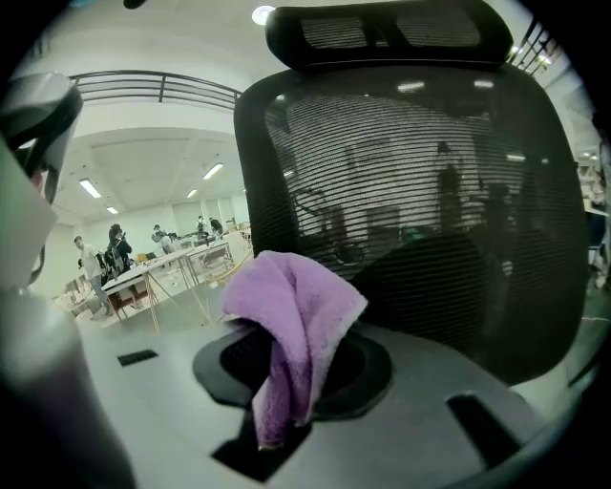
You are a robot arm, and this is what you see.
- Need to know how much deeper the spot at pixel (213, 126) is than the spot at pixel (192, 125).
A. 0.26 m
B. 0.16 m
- A
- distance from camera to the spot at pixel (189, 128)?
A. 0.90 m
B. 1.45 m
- B
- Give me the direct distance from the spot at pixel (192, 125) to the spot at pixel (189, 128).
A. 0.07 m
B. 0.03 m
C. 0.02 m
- A
